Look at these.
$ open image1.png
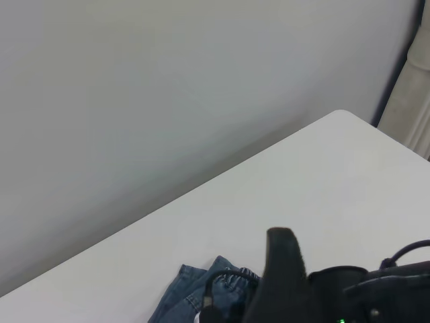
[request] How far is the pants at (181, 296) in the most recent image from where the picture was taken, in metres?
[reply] I'd say 0.654 metres.
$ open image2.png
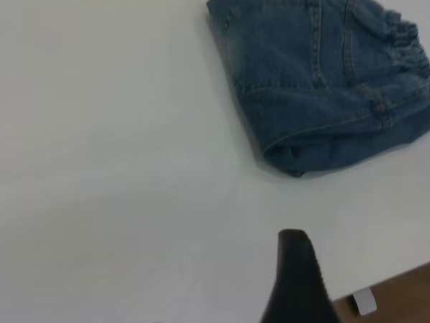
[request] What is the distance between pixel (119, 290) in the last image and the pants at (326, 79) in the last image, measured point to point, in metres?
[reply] About 0.324 metres apart.
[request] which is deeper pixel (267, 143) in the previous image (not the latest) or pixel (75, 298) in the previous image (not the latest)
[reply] Pixel (267, 143) in the previous image (not the latest) is further away.
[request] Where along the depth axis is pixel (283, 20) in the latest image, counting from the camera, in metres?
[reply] I'd say 0.527 metres.
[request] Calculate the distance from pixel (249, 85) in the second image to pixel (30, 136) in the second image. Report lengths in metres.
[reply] roughly 0.242 metres
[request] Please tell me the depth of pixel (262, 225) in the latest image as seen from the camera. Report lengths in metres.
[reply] Approximately 0.474 metres.
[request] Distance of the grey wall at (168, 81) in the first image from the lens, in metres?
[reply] Its depth is about 0.694 metres.
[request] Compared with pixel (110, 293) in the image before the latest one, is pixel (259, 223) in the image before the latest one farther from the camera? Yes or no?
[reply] Yes.
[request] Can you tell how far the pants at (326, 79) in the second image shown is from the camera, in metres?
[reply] Somewhere near 0.516 metres.
